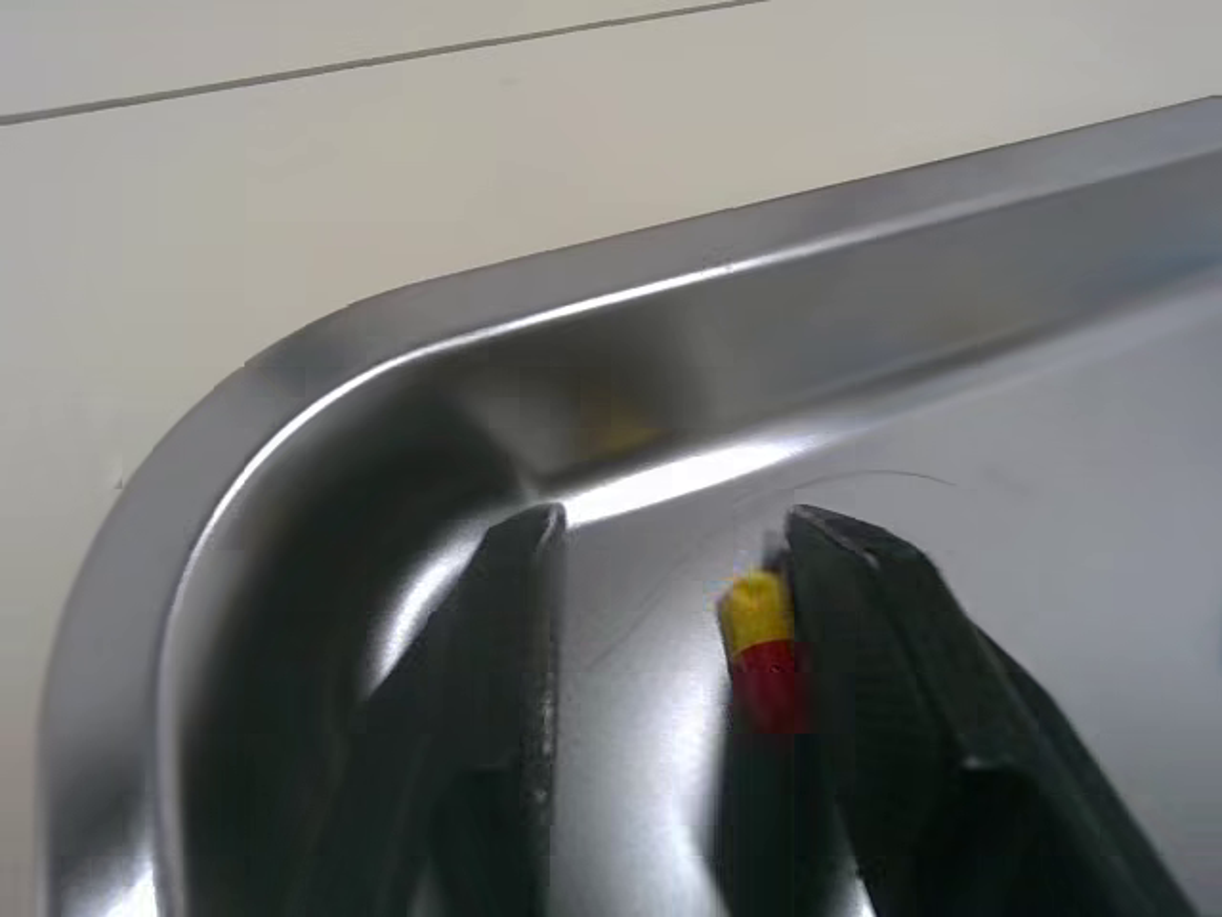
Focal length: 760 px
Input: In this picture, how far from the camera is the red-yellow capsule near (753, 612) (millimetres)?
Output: 99 mm
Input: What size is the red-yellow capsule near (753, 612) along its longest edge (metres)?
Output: 0.020 m
